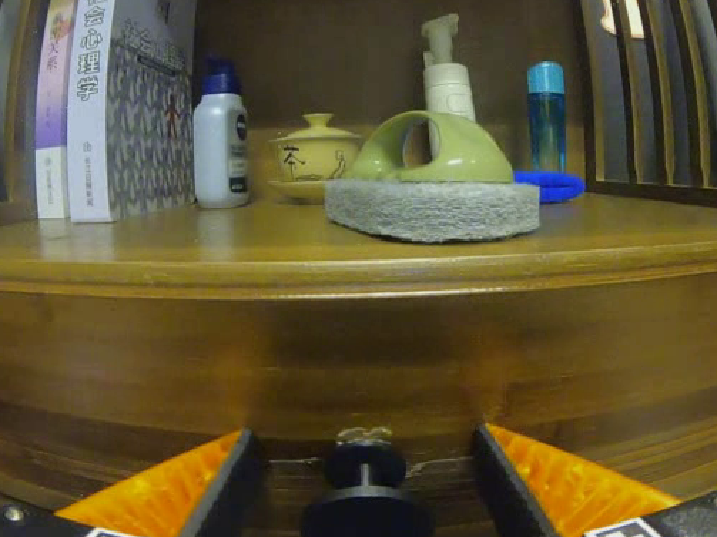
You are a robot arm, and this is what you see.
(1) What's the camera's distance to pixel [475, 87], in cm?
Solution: 45.4
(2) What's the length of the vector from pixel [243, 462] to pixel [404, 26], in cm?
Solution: 48.4
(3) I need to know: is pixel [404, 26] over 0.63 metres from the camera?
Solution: no
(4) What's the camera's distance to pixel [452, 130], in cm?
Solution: 18.8
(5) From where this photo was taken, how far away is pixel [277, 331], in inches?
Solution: 5.5
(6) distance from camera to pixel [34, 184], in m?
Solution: 0.302
